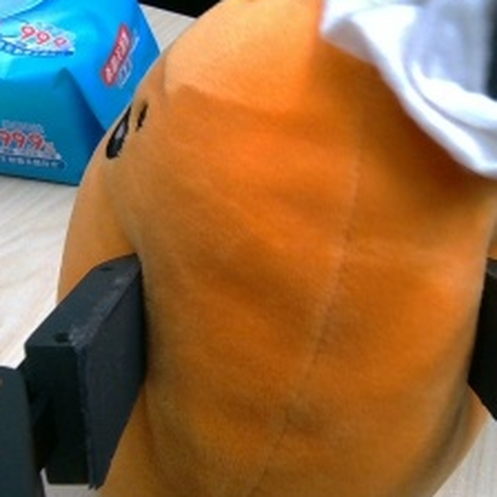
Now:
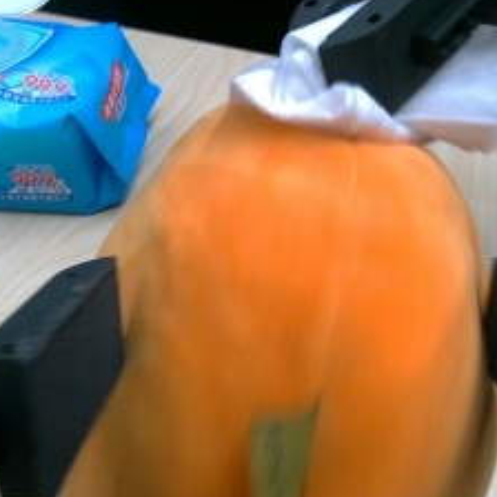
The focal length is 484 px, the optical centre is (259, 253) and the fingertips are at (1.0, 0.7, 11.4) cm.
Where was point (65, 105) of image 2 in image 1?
[61, 60]
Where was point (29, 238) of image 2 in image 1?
[11, 204]
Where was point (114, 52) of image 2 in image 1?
[123, 14]
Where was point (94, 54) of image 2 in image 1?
[100, 13]
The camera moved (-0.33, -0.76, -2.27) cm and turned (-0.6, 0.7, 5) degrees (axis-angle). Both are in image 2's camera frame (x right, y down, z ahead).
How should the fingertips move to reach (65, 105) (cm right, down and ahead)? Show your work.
In image 1: (61, 60)
Lens distortion: small
Without the rotation = (61, 60) rotated by (0.6, -0.7, -5) degrees = (37, 72)
Shift in y = 72 − 105 = -33 px
Pixels from centre = 72 − 253 = -181 px
Depth = (focal length × move down − pixels from centre × move ahead) ÷ shift = (484 × (-0.76) − (-181) × (-2.27)) ÷ (-33) = (-367.84 − 410.87) ÷ (-33) = -778.71 ÷ (-33) = 23.6 cm
Right of the camera = (x − centre x) × depth ÷ focal length = (65 − 259) × 23.6 ÷ 484 = -9.5 cm
Down from the camera = (y − centre y) × depth ÷ focal length = (105 − 253) × 23.6 ÷ 484 = -7.2 cm
From the fingertips = (right, down, depth) − fingertips = (-9.5, -7.2, 23.6) − (1.0, 0.7, 11.4) = (-10.5, -7.9, 12.2) cm
Between the fingers? no
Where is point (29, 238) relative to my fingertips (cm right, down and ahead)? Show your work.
In image 1: (11, 204)
Lens distortion: small
Without the rotation = (11, 204) rotated by (0.6, -0.7, -5) degrees = (0, 221)
Shift in x = 0 − 29 = -29 px
Pixels from centre = 0 − 259 = -259 px
Depth = (focal length × move right − pixels from centre × move ahead) ÷ shift = (484 × (-0.33) − (-259) × (-2.27)) ÷ (-29) = (-159.72 − 587.93) ÷ (-29) = -747.65 ÷ (-29) = 25.8 cm
Right of the camera = (x − centre x) × depth ÷ focal length = (29 − 259) × 25.8 ÷ 484 = -12.3 cm
Down from the camera = (y − centre y) × depth ÷ focal length = (238 − 253) × 25.8 ÷ 484 = -0.8 cm
From the fingertips = (right, down, depth) − fingertips = (-12.3, -0.8, 25.8) − (1.0, 0.7, 11.4) = (-13.3, -1.5, 14.4) cm
Between the fingers? no
